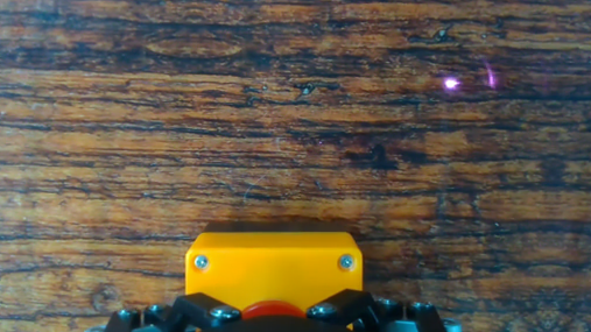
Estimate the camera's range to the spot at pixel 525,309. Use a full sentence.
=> Relative to the camera, the spot at pixel 525,309 sits at a depth of 0.311 metres.
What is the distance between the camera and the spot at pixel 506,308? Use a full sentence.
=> The distance between the camera and the spot at pixel 506,308 comes out to 0.310 metres.
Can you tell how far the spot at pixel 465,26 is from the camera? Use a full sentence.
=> The distance between the camera and the spot at pixel 465,26 comes out to 0.304 metres.
